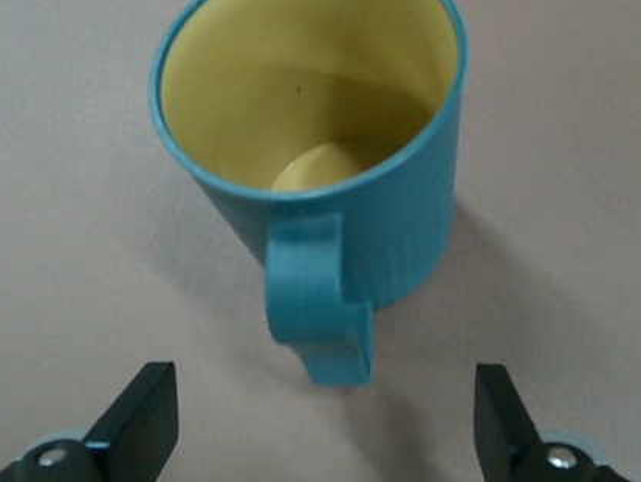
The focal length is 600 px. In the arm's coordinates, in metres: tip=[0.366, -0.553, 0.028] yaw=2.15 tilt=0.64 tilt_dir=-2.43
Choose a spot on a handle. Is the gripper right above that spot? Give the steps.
Handle: at (315, 296)
Where the gripper would land: (344, 428)
Offset right in the image ≈ 0.006 m (measured parallel to the ground, though from here the point appears left of the landing spot)
Offset up in the image ≈ 0.014 m
Image right, in the arm's axes = (cos(yaw), sin(yaw)) = (cos(2.15), sin(2.15)) = (-0.547, 0.837)
Image up, in the arm's axes = (-sin(yaw), cos(yaw)) = (-0.837, -0.547)
Move = offset right × image right + offset up × image up = 0.006 × (-0.547, 0.837) + 0.014 × (-0.837, -0.547) = (-0.015, -0.003) m
New position = tip + move = (0.366, -0.553) + (-0.015, -0.003) = (0.351, -0.556) m
Length of the move = √((-0.015)² + (-0.003)²) = 0.015 m
Lined up (within 0.02 m)? 0.015 < 0.02, so yes
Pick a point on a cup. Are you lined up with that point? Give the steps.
Cup: at (329, 132)
Where the gripper would land: (344, 428)
Offset right in the image ≈ -0.004 m
Offset up in the image ≈ 0.108 m
Image right, in the arm's axes = (cos(yaw), sin(yaw)) = (cos(2.15), sin(2.15)) = (-0.547, 0.837)
Image up, in the arm's axes = (-sin(yaw), cos(yaw)) = (-0.837, -0.547)
Move = offset right × image right + offset up × image up = -0.004 × (-0.547, 0.837) + 0.108 × (-0.837, -0.547) = (-0.088, -0.062) m
New position = tip + move = (0.366, -0.553) + (-0.088, -0.062) = (0.278, -0.615) m
Length of the move = √((-0.088)² + (-0.062)²) = 0.108 m
Lined up (within 0.02 m)? 0.108 ≥ 0.02, so no
